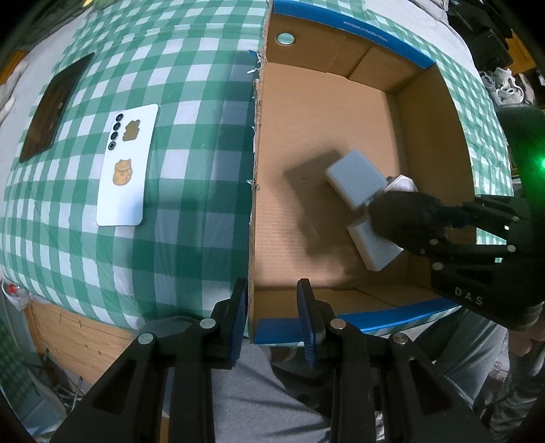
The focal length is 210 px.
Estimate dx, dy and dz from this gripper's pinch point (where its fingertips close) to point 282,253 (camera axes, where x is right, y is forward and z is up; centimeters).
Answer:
(1.2, 9.0, 1.0)

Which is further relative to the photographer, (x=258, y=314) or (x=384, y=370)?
(x=258, y=314)

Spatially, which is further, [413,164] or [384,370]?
[413,164]

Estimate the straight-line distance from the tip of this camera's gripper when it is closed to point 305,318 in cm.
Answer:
4.7

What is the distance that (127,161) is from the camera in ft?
0.656

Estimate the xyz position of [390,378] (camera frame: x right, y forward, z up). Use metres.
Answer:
(0.042, 0.050, -0.052)

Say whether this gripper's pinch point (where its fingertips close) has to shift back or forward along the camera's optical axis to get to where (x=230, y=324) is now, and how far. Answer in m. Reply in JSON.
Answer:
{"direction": "back", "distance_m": 0.051}

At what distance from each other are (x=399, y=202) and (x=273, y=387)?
0.232 m

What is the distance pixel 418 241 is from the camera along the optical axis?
5.12 inches

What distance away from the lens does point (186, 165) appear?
211 mm

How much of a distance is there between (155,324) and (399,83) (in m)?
0.464

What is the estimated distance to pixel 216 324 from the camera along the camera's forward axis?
0.076 meters

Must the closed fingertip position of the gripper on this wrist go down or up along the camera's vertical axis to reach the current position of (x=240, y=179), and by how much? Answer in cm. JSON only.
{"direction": "up", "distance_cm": 8.8}

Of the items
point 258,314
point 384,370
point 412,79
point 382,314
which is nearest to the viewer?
point 384,370

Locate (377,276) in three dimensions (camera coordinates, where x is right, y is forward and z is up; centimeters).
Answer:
(13.3, 23.5, -5.8)

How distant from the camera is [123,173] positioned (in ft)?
0.652

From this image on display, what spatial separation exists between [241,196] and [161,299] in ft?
0.484

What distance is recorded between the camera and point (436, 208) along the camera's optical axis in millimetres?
135

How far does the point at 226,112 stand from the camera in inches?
8.55

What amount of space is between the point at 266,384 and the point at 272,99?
33.3 centimetres

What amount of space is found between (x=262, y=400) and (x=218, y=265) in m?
0.153

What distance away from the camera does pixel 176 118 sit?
0.689ft

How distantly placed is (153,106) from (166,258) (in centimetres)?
19.4

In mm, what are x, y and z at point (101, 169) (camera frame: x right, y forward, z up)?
(-218, 195, 77)

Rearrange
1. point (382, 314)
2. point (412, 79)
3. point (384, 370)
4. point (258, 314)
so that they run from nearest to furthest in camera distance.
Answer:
1. point (384, 370)
2. point (382, 314)
3. point (258, 314)
4. point (412, 79)

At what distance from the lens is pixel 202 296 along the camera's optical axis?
21.0 cm

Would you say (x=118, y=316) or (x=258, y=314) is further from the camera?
(x=118, y=316)
